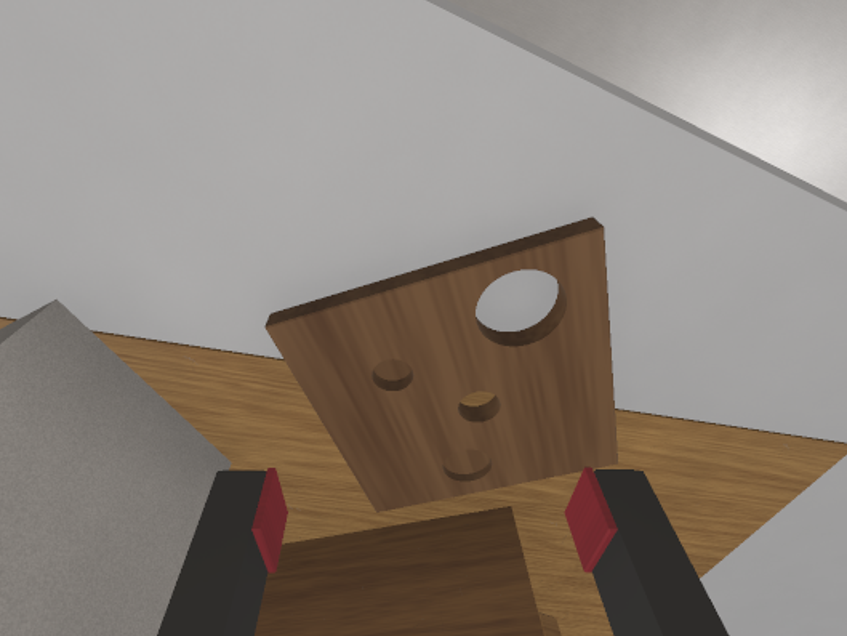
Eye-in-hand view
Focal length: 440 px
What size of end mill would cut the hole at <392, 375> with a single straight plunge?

1.4 centimeters

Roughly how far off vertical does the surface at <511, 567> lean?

0 deg

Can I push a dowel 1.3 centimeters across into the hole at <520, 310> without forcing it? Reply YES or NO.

YES

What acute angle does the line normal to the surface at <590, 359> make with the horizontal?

90 deg

